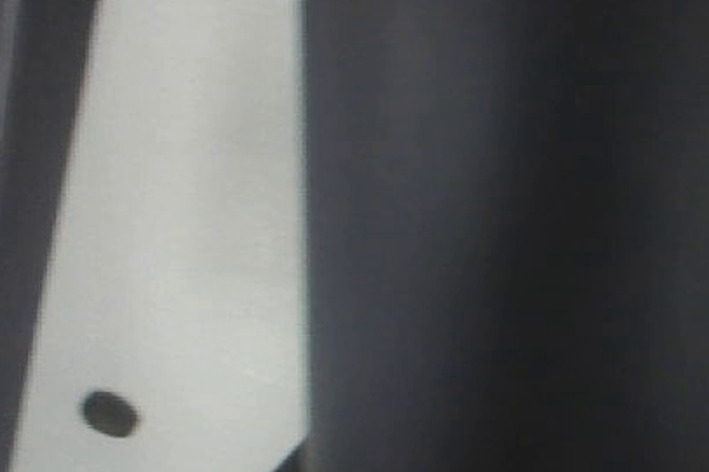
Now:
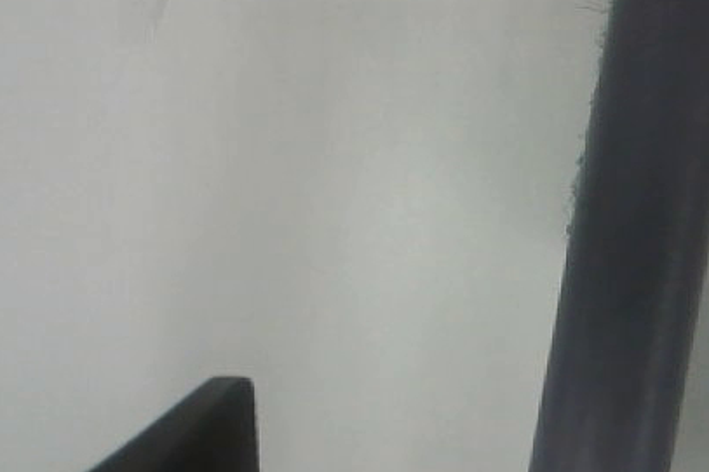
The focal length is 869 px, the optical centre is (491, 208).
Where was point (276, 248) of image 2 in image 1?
out of view
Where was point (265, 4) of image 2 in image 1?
out of view
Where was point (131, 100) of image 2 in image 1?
out of view
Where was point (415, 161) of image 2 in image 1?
out of view
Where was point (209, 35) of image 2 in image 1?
out of view
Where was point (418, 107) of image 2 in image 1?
out of view
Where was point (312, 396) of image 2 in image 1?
out of view
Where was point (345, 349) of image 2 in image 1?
out of view
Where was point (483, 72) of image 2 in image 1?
out of view
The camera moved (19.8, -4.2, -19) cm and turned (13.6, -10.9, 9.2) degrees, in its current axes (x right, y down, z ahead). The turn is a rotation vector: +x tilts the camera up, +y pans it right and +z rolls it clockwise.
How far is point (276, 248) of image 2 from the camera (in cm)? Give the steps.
Same point in image 1: out of view, so can't triangulate
Estimated depth ≈ 30.1 cm
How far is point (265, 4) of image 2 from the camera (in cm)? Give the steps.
Same point in image 1: out of view, so can't triangulate
Estimated depth ≈ 28.9 cm
